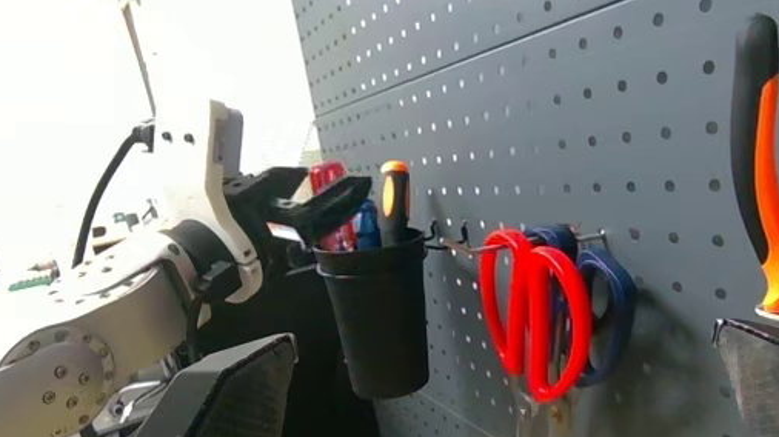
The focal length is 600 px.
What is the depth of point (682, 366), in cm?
29.8
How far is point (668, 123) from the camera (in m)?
0.27
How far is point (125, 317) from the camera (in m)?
0.28
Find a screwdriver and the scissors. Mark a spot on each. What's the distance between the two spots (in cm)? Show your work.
Screwdriver: pixel (394, 208), depth ≈ 45.1 cm
Scissors: pixel (598, 263), depth ≈ 30.9 cm
Difference across the image ≈ 12.8 cm
Depth difference = 45.1 − 30.9 = 14.2 cm
Distance = √(difference across the image² + depth difference²) = √(12.8² + 14.2²) = 19.1 cm
